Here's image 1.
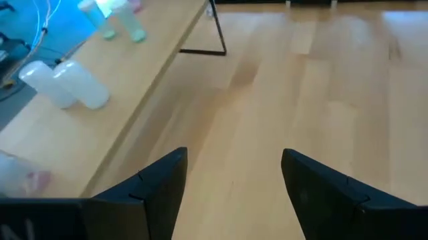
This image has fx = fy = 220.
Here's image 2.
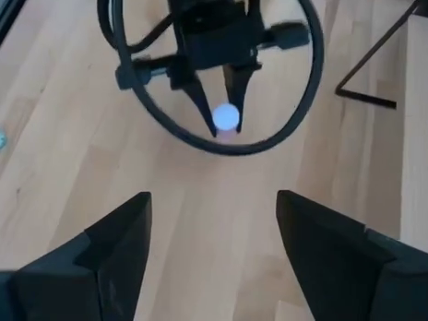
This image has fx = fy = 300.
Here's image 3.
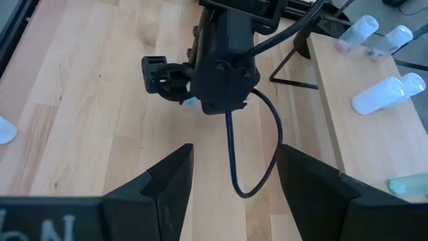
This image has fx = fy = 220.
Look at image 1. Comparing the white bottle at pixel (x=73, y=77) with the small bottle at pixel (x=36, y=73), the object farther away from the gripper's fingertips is the small bottle.
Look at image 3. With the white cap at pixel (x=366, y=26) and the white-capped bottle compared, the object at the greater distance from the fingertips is the white cap.
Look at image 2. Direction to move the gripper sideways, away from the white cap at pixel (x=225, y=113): left.
